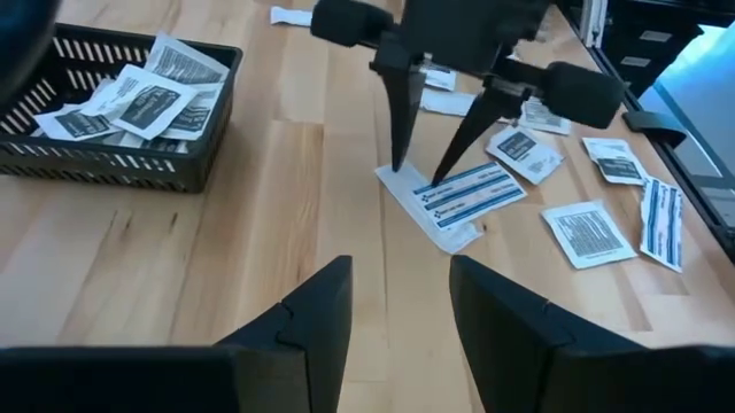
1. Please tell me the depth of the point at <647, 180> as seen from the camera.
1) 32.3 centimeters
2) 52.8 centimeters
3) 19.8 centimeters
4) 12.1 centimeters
1) 32.3 centimeters
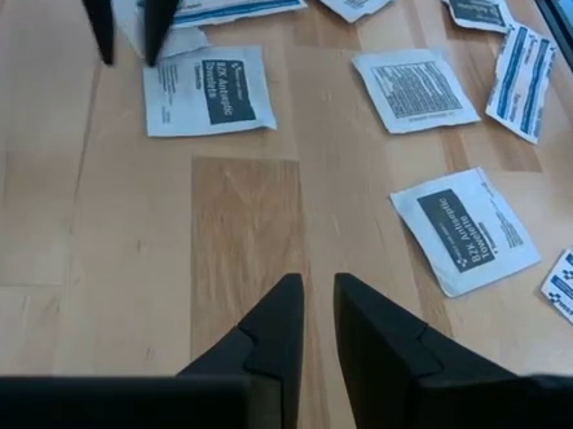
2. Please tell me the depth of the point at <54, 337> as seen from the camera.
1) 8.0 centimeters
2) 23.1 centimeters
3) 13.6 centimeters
3) 13.6 centimeters
